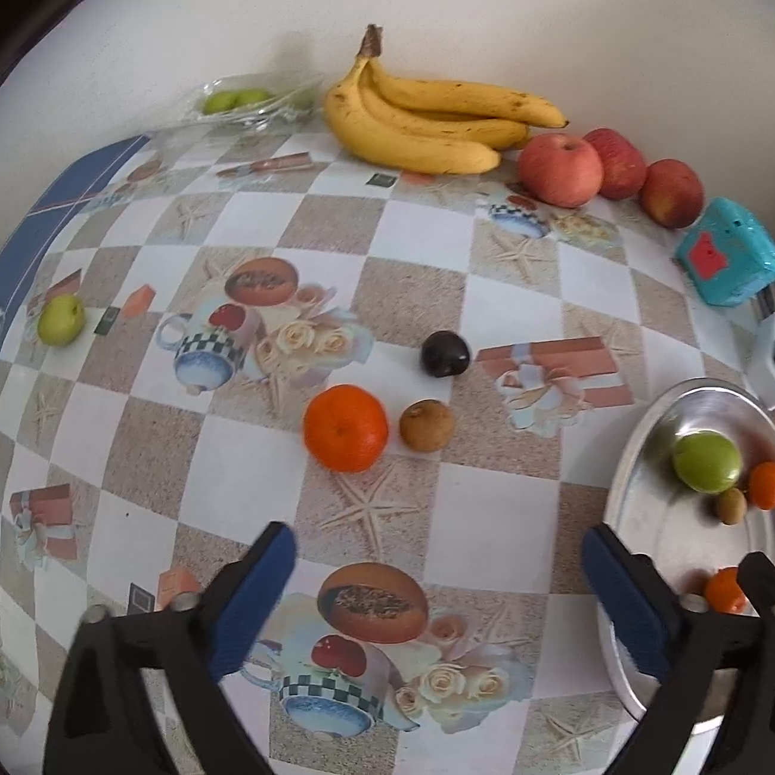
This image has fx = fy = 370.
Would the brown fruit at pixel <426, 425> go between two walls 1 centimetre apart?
nope

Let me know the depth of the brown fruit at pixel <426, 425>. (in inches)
about 6.6 inches

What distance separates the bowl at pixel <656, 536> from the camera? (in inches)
about 7.3 inches

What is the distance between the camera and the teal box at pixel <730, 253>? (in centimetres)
about 21.4 centimetres

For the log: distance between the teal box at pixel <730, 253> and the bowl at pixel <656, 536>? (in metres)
about 0.247 metres

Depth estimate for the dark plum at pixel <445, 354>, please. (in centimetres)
about 18.4 centimetres

